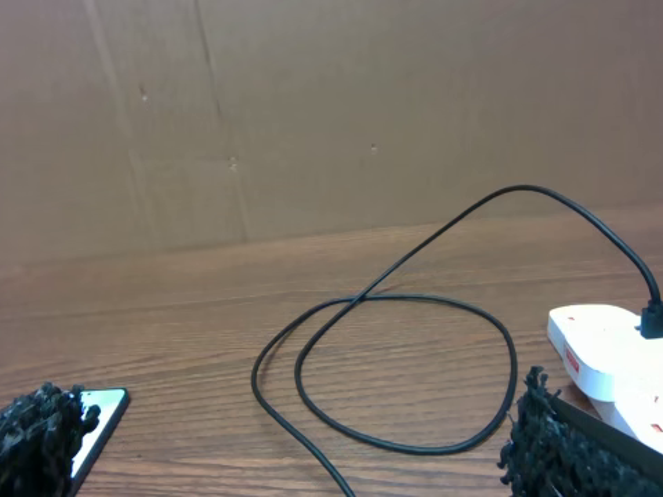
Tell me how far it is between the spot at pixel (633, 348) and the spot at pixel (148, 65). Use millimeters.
590 millimetres
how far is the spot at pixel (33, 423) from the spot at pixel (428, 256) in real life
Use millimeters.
499 millimetres
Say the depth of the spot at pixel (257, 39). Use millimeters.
546 millimetres
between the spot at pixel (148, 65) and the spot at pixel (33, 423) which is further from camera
the spot at pixel (148, 65)
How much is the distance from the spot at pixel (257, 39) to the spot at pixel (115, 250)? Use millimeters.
388 millimetres
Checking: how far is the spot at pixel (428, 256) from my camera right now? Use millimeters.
544 millimetres
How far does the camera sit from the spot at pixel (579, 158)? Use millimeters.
583 millimetres
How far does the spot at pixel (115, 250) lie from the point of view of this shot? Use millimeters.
685 millimetres
